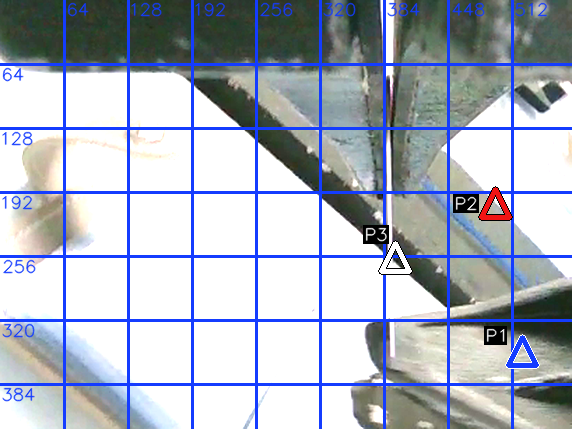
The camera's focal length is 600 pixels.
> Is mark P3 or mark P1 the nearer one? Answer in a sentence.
Mark P1 is nearer.
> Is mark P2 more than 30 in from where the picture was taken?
No
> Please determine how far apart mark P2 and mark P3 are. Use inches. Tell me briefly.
Estimated: 5.9 in.
